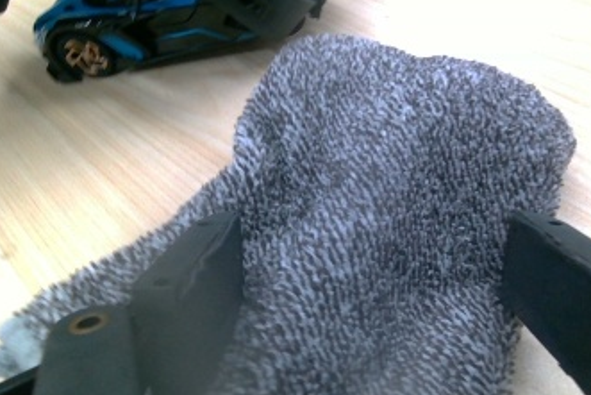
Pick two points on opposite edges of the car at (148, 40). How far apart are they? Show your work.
Physical size ≈ 10.4 cm
Edges: (36, 40), (277, 40)
Size in pixels = 277 − 36 = 241 px
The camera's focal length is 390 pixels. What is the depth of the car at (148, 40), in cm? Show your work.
Distance from the camera = focal length × physical size ÷ size in pixels = 390 × 10.4 ÷ 241 = 16.8 cm
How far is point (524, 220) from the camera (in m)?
0.086
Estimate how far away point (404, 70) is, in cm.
10.6
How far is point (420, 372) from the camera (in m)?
0.080
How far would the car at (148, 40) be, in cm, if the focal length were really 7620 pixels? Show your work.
Distance from the camera = focal length × physical size ÷ size in pixels = 7620 × 10.4 ÷ 241 = 328.8 cm
